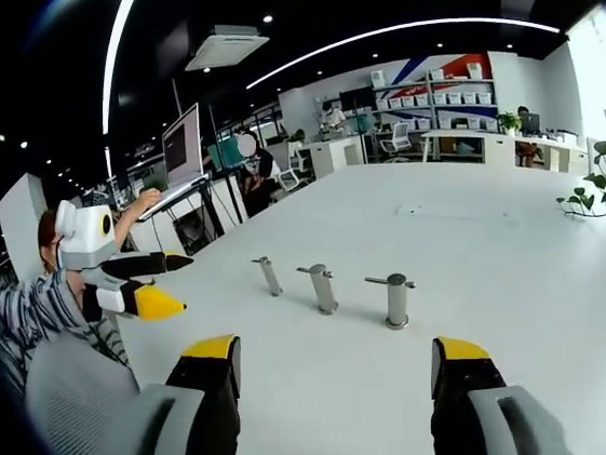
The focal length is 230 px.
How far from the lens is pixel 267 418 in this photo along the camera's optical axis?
156 millimetres

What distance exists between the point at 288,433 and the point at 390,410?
9.1 centimetres

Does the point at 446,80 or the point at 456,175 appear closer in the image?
the point at 456,175

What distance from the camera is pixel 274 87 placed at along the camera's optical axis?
5290 millimetres

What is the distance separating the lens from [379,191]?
0.66 metres

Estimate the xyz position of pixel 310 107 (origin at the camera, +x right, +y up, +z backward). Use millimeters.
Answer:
(138, 3138, -5406)

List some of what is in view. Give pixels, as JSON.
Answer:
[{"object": "striped sleeve", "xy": [29, 311]}]

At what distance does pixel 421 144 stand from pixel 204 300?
4871 millimetres

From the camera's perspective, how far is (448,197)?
20.02 inches

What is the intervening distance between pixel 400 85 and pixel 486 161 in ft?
10.77

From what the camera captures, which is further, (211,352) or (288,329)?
(288,329)

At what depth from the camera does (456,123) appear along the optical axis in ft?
11.50

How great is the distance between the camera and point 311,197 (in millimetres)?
767

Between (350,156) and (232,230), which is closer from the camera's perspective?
(232,230)

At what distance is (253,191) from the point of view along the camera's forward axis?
8.186 ft

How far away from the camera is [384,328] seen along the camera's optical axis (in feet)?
0.74

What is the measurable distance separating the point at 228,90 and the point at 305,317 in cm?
208.1

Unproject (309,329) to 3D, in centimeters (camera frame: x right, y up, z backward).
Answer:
(0.6, -12.2, -25.6)
